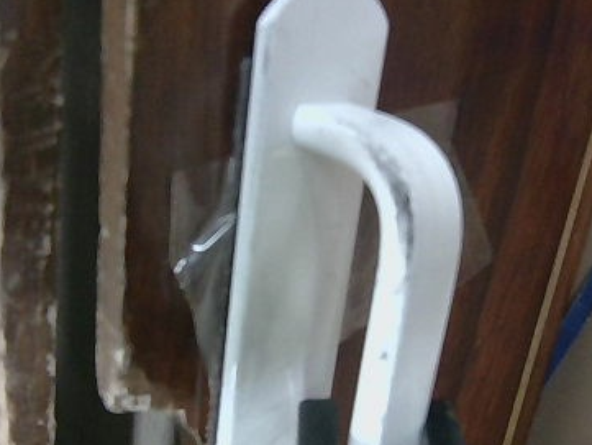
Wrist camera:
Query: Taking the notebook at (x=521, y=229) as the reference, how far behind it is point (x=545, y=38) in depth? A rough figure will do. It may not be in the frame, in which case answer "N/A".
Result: N/A
Query: Depth estimate for the handle at (x=423, y=275), please. A rough figure will do. It may not be in the frame, in which case answer "N/A".
Result: 12 centimetres or so.
Query: Which has the larger distance to the camera, point (x=587, y=270) or point (x=333, y=233)?
Result: Point (x=587, y=270) is further away.
Query: What's the camera depth reading for point (x=255, y=81)? A rough figure will do.
Result: Somewhere near 12 centimetres.
